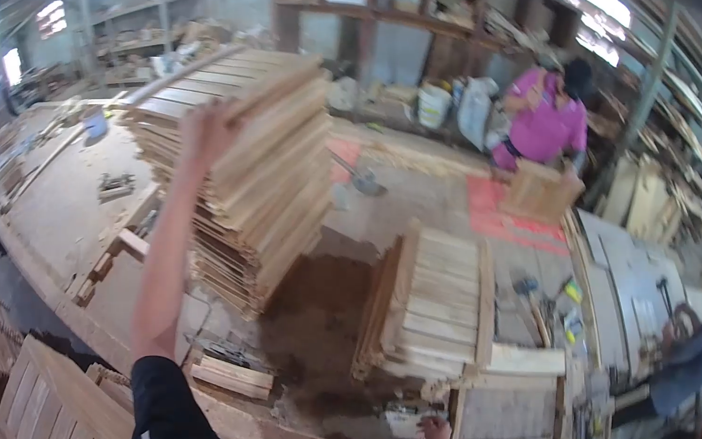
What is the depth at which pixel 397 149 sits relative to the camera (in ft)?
5.174

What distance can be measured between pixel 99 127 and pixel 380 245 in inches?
83.35

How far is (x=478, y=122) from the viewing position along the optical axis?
277.6cm

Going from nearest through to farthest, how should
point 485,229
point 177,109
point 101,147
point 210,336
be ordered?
1. point 177,109
2. point 210,336
3. point 485,229
4. point 101,147

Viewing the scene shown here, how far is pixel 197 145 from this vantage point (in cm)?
35.8

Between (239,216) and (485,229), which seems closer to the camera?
(239,216)

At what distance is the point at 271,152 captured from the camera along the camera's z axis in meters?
0.608

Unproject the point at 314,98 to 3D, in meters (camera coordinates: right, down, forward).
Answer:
(-0.091, -0.308, 0.689)

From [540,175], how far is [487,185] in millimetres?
319

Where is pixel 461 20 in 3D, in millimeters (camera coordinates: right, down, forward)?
(1108, -1895, 2160)

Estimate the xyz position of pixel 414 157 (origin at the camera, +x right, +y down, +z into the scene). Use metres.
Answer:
(0.352, -0.335, 1.537)

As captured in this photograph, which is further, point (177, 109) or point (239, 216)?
point (239, 216)

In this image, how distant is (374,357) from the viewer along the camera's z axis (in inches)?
25.59

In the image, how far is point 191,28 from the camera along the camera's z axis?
3.390 meters

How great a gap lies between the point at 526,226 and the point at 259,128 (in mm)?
1312

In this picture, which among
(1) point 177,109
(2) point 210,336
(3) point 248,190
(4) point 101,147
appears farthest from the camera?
(4) point 101,147

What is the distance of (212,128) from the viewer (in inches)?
14.96

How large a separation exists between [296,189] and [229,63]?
38.8cm

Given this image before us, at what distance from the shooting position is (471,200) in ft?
4.359

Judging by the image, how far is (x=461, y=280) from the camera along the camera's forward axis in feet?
2.613

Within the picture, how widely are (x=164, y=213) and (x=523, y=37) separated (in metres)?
2.941

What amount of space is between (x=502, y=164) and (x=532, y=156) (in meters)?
0.232
